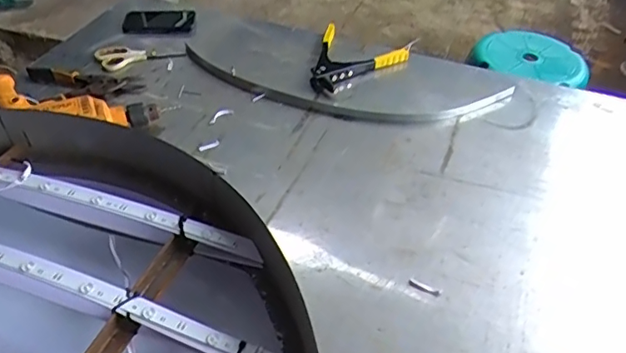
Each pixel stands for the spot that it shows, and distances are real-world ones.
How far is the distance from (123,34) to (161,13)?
10.9 centimetres

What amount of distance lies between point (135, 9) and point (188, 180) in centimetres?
79.1

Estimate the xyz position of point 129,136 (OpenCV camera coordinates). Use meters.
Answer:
(-0.264, -0.058, 0.766)

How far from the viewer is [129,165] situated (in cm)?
78.8

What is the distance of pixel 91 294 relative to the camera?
59.0cm

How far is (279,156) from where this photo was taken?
0.970 metres

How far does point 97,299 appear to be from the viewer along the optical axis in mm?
588

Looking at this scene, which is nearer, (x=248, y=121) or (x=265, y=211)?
(x=265, y=211)

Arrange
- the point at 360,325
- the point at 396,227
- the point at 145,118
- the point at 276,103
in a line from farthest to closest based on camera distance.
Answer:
the point at 276,103 > the point at 145,118 > the point at 396,227 > the point at 360,325

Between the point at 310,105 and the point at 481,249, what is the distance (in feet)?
1.503

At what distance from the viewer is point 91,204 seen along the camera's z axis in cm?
68.7

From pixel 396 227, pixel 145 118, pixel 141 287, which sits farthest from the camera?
pixel 145 118

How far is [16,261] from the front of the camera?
61.1 cm

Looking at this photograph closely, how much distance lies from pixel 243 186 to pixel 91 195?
27.3 cm

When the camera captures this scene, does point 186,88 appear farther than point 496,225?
Yes

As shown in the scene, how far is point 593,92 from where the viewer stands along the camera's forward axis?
1.043 m

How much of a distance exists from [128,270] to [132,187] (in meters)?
0.161

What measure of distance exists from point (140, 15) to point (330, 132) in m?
0.641

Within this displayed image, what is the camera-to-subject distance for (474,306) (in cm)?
73.4

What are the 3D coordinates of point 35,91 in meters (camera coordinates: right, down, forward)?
(-0.581, -0.179, 1.112)

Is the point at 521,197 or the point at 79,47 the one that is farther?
the point at 79,47

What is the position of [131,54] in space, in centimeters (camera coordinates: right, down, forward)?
(-41.4, -27.9, 121.6)

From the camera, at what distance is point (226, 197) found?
684 millimetres
